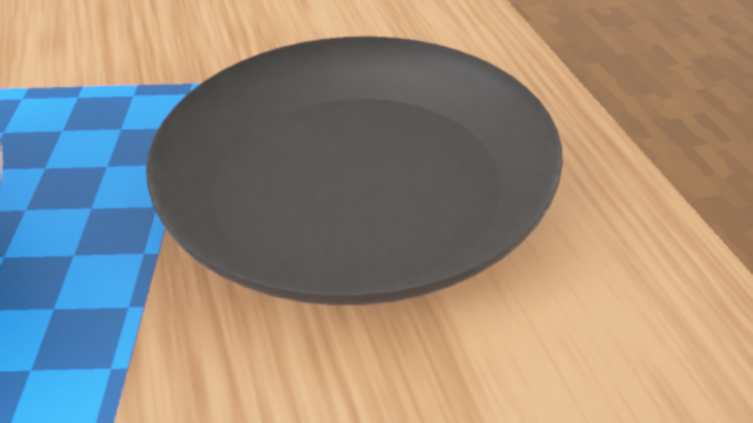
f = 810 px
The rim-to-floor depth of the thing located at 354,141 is 2.7 centimetres.
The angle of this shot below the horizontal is 42°.
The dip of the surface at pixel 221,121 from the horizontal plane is 32°.
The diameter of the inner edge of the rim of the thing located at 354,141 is 21.0 centimetres.
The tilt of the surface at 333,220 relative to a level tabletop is 0°.
